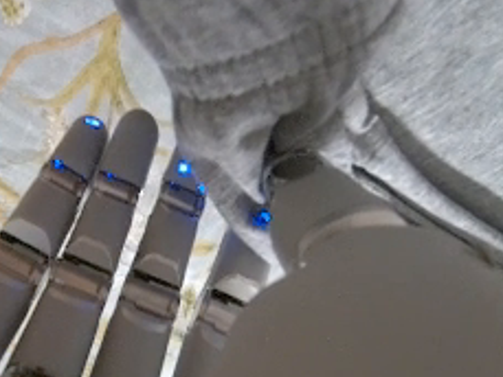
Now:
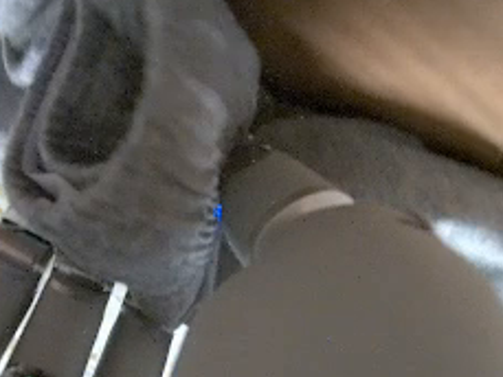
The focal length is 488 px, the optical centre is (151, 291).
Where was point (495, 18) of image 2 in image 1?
out of view
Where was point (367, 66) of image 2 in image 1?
out of view
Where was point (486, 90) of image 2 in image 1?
out of view
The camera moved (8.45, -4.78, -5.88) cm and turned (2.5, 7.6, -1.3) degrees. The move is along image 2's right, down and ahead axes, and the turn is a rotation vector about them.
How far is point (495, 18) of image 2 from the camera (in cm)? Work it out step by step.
Same point in image 1: out of view, so can't triangulate
Depth ≈ 6.9 cm
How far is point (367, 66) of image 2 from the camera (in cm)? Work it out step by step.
Same point in image 1: out of view, so can't triangulate
Depth ≈ 10.2 cm
